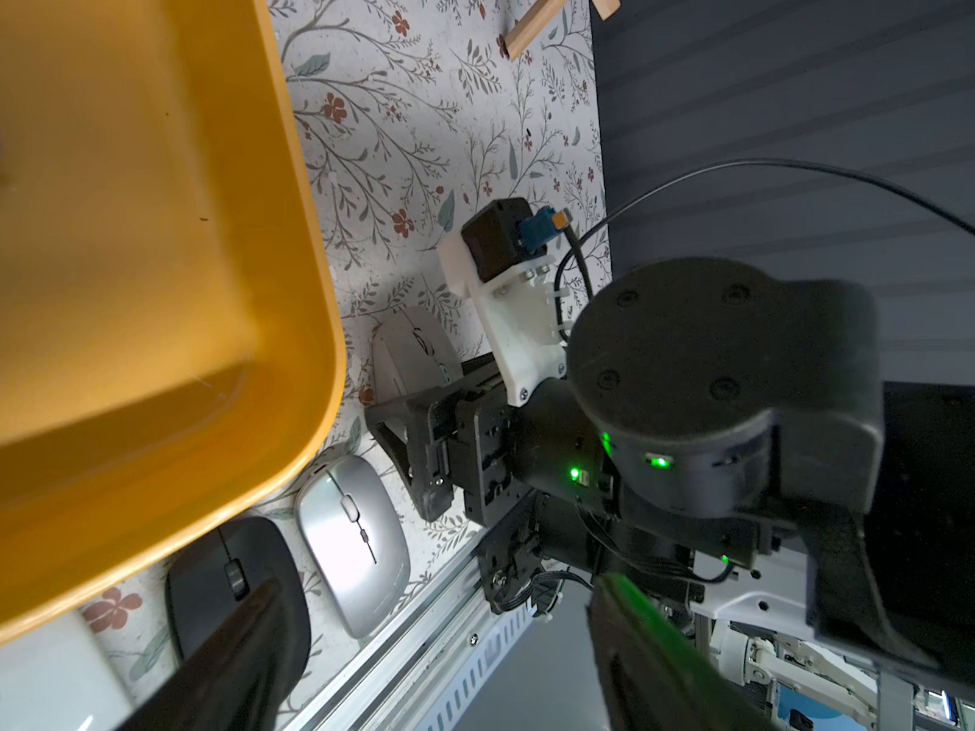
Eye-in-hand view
So in this frame, is the gripper off to the left or the right of the pale grey mouse at (347, 513)?
Right
Suppose the gripper extends 120 millimetres forward. Do the fingertips end up beyond the point level with the black mouse at (241, 554)?
Yes
Should the gripper move to the right or to the left in order to line up with the black mouse at (241, 554)?
Left
Would going 210 millimetres forward leave the gripper's fingertips short of the pale grey mouse at (347, 513)?
No
